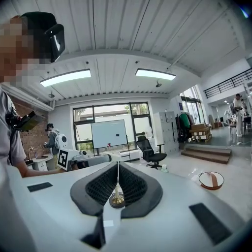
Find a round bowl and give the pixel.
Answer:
[211,180]

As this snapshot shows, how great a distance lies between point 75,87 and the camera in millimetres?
1954

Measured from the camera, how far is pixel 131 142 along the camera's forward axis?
3.294 m

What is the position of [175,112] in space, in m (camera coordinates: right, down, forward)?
(2.709, -0.727, 3.725)

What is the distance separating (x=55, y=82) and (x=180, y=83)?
13.751 feet

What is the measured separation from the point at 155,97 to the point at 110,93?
210.9 centimetres

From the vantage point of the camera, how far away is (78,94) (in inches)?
93.43

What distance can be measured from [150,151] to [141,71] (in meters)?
2.168

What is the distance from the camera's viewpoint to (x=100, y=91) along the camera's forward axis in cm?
257.9

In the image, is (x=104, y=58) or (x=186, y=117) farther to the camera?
(x=186, y=117)

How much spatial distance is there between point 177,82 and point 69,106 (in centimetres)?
451.3

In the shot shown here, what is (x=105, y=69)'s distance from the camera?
1594 mm

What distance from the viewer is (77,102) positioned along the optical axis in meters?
2.561

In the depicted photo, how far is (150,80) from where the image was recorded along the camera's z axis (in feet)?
7.721

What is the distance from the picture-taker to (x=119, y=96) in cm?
295.5

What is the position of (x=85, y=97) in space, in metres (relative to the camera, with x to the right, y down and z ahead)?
(-1.605, -1.165, 2.614)

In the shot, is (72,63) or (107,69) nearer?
(72,63)

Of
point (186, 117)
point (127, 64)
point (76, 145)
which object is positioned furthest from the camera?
point (186, 117)
